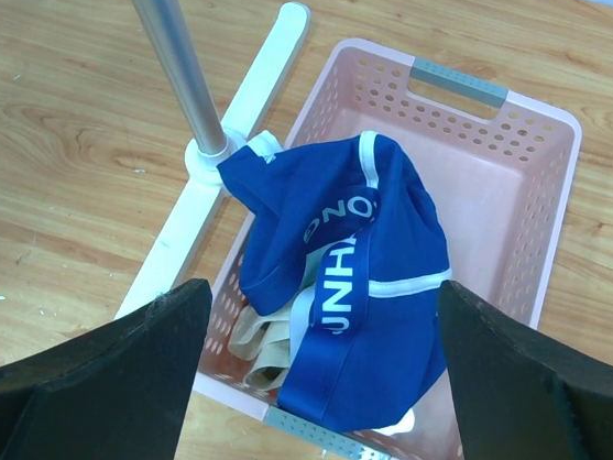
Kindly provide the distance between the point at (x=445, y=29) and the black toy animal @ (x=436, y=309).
not visible
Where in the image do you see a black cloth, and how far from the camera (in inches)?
black cloth not found
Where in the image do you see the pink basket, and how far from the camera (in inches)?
(x=529, y=188), 16.0 inches
